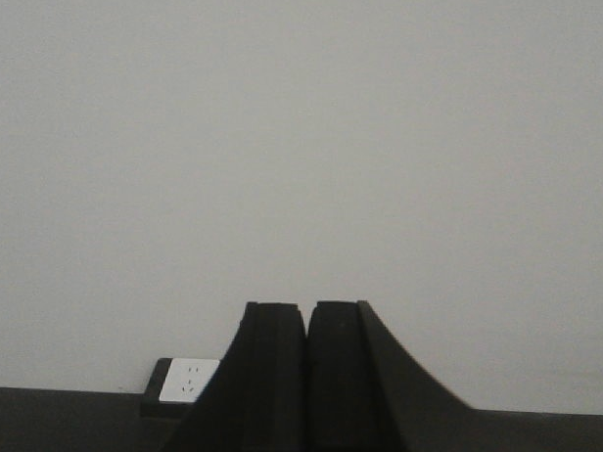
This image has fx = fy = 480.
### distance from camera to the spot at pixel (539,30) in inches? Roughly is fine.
Approx. 33 in

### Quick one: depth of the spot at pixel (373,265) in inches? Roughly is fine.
Approx. 35 in

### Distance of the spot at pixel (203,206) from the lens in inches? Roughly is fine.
Approx. 35 in

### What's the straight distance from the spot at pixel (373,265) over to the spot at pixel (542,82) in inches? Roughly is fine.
Approx. 17 in

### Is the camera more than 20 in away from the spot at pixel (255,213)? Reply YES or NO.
YES

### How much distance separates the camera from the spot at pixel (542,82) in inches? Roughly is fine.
Approx. 34 in

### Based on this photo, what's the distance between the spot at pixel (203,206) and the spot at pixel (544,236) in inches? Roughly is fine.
Approx. 24 in

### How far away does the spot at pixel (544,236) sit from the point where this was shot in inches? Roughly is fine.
Approx. 34 in

